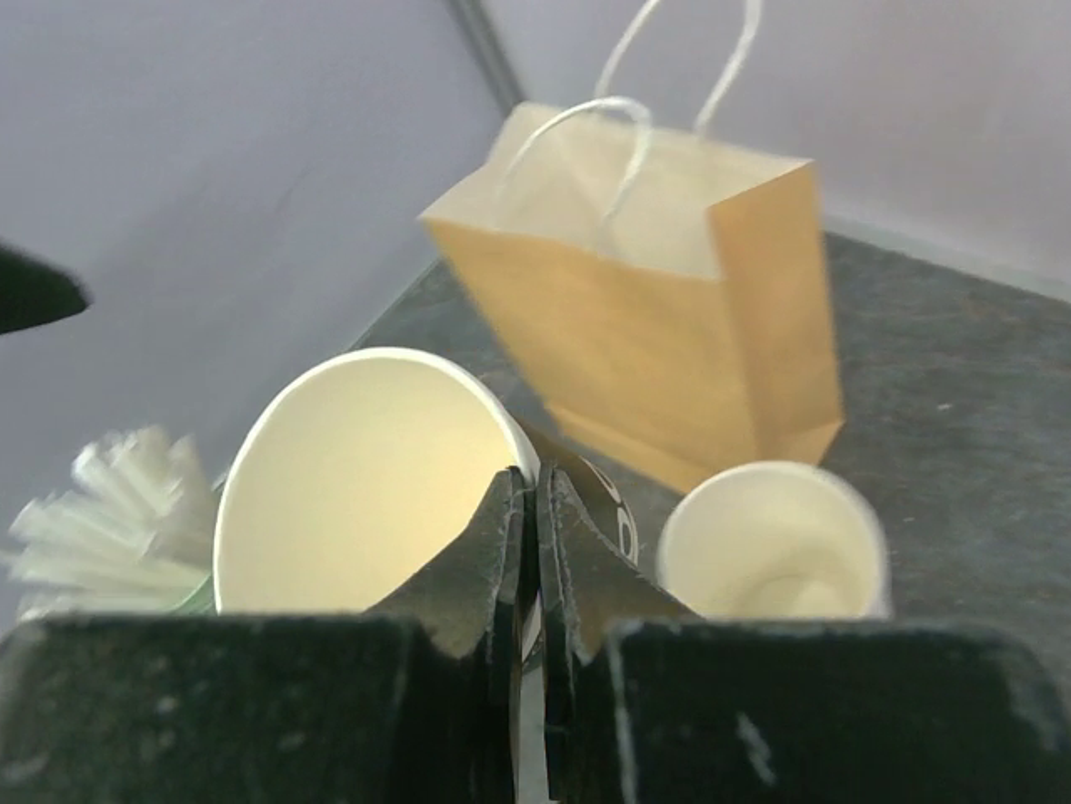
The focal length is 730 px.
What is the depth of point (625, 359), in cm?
44.4
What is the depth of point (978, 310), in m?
0.572
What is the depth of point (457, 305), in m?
0.813
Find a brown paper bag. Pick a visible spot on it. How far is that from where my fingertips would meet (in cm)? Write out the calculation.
Where the fingertips would meet: at (532, 485), depth ≈ 15.0 cm
Brown paper bag: at (645, 280), depth ≈ 36.3 cm
Forward = object depth - fingertip depth = 36.3 - 15.0 = 21.3 cm
Right of the fingertips ≈ 5.4 cm
Down from the fingertips ≈ -7.9 cm
Straight-line distance = sqrt(forward^2 + right^2 + down^2) = sqrt(21.3^2 + 5.4^2 + (-7.9)^2) = 23.4 cm
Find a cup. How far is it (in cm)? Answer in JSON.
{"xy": [763, 511], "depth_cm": 33.4}
